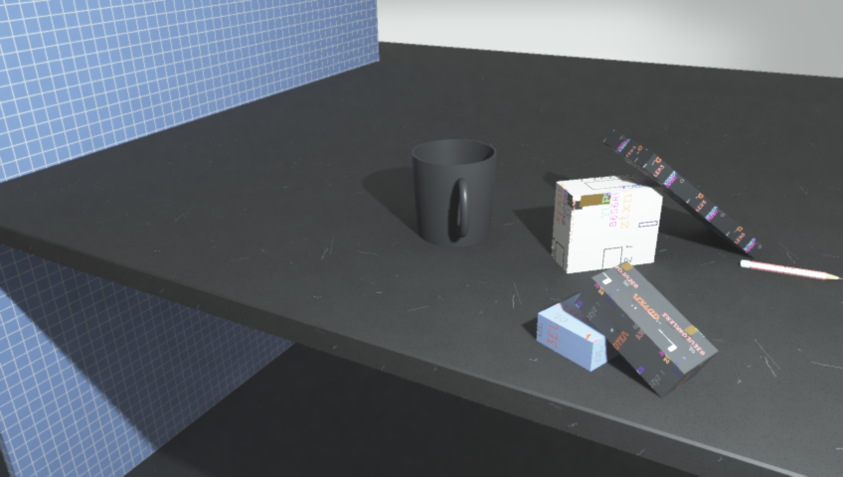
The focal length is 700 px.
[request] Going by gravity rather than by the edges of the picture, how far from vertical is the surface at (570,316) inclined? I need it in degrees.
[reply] 90°
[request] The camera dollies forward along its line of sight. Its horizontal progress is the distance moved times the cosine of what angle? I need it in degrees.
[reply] 25°
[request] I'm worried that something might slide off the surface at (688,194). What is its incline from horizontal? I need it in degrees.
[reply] 89°
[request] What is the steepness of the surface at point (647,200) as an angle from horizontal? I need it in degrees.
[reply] 90°
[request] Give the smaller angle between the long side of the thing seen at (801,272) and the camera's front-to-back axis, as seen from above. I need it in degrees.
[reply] 66°
